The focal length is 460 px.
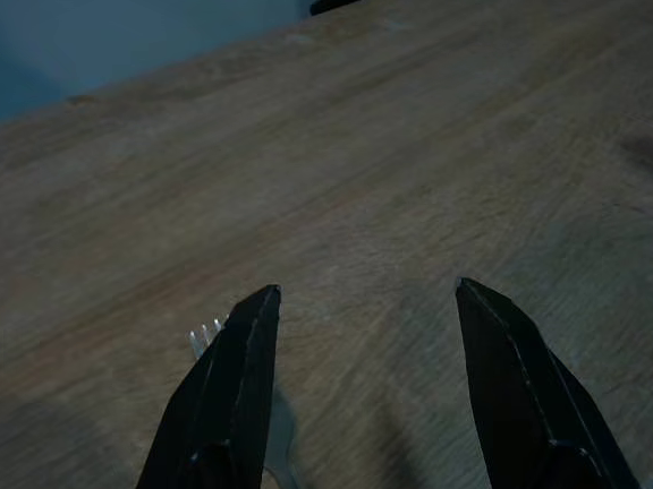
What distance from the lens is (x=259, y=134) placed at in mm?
314

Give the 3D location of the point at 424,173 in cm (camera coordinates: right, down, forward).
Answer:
(5.7, -4.1, 26.9)

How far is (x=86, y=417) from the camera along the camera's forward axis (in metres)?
0.175

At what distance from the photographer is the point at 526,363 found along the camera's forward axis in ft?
0.250

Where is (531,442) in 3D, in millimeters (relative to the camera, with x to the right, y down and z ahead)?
(31, 30, 70)

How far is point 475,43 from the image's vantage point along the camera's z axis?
0.393 meters

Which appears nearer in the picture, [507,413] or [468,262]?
[507,413]

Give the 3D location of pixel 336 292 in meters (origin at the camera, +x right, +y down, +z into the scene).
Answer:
(0.004, 0.022, 0.211)

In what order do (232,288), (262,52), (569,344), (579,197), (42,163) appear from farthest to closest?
1. (262,52)
2. (42,163)
3. (579,197)
4. (232,288)
5. (569,344)

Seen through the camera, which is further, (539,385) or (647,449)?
(647,449)

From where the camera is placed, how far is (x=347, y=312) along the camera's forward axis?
0.665 feet

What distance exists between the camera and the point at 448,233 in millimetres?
232

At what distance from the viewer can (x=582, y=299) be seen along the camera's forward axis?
19.8 cm

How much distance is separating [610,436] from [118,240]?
0.236m

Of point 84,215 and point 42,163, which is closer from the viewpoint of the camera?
point 84,215

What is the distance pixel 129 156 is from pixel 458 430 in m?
0.257

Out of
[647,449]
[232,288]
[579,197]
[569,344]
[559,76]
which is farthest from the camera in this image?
[559,76]

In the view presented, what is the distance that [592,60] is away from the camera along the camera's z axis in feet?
1.171

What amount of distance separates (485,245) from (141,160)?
8.60 inches

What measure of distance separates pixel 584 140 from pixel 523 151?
4.0cm

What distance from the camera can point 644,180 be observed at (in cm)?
25.0

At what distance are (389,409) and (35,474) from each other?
4.93 inches

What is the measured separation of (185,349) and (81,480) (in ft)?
0.187
